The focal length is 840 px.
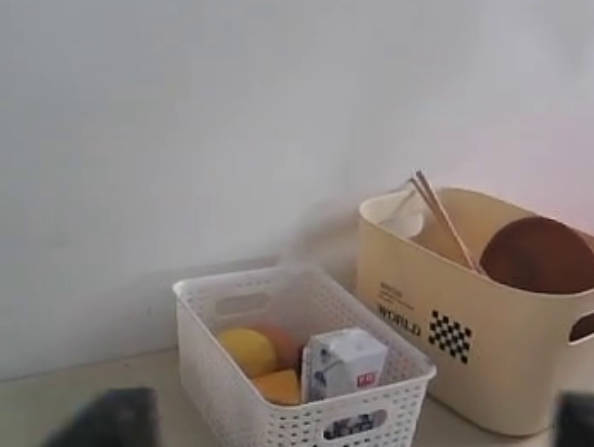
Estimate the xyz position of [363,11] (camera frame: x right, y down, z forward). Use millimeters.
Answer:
(61, -194, 770)

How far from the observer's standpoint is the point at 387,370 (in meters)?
0.681

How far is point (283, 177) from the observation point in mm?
803

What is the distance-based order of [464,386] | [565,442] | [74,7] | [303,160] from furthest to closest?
1. [303,160]
2. [464,386]
3. [74,7]
4. [565,442]

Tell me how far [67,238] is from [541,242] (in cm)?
44.9

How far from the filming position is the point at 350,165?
83.4cm

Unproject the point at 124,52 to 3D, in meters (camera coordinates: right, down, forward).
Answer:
(-0.137, -0.137, 0.686)

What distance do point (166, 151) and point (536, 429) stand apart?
402 mm

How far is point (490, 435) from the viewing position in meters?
0.725

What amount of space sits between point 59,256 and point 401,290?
0.302 meters

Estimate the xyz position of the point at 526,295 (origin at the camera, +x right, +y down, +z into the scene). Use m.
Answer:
(0.184, 0.058, 0.666)

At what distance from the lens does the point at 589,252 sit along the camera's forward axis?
0.784m

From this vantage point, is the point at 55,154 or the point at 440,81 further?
the point at 440,81

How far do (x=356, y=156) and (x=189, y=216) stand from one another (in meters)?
0.179

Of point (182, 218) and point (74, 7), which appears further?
point (182, 218)

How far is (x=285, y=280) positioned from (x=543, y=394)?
260 millimetres

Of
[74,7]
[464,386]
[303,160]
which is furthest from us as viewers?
[303,160]

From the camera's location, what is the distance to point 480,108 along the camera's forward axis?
0.883 m

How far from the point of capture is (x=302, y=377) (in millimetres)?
659

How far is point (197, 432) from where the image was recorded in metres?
0.699

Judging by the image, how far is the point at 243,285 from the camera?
789 millimetres

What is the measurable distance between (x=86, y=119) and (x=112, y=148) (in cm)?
3.3

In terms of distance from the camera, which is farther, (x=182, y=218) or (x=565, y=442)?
(x=182, y=218)
